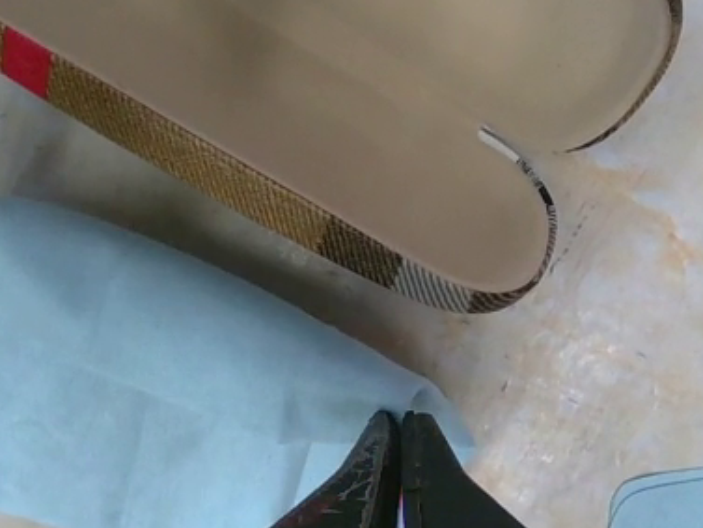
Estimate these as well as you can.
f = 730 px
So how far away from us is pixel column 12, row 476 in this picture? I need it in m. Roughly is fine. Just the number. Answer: 0.21
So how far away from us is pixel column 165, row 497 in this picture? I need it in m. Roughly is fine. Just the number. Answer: 0.20
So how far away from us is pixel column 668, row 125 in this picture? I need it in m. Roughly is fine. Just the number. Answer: 0.19
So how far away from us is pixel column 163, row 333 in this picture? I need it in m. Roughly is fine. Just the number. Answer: 0.16
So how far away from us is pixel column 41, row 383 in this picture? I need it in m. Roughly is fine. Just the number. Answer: 0.20
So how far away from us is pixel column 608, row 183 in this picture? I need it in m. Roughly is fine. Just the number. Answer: 0.19
